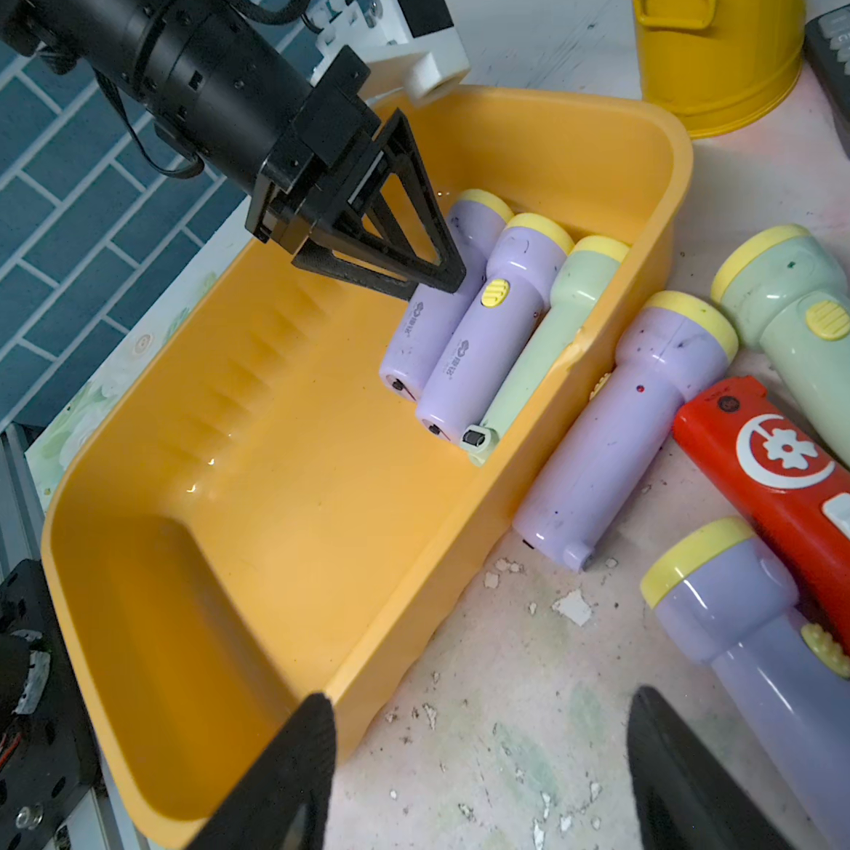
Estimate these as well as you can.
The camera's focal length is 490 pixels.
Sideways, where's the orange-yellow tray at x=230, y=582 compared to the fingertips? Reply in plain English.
Centering the tool tip on the orange-yellow tray at x=230, y=582 calls for a sideways translation of 148 millimeters left.
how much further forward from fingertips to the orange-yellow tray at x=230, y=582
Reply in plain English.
The forward distance from the fingertips along the gripper's axis to the orange-yellow tray at x=230, y=582 is 169 millimeters.
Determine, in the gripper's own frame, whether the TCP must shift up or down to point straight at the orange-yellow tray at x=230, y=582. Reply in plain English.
In the gripper's own frame, pointing straight at the orange-yellow tray at x=230, y=582 requires the gripper to move down.
